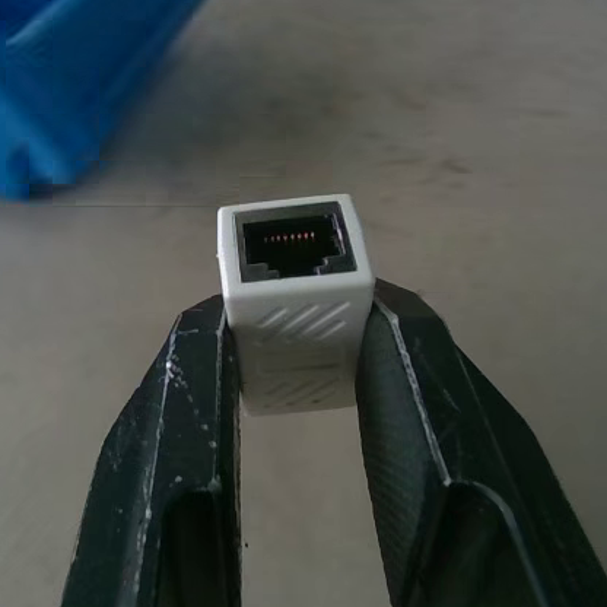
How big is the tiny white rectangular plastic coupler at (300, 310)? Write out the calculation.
Physical size ~ 3.4 cm
Opposite edges: (287, 200), (313, 410)
Apparent size = sqrt((313 - 287)**2 + (410 - 200)**2) = 212 px
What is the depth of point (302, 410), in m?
0.092
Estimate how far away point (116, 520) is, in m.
0.056
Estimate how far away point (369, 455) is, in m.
0.077
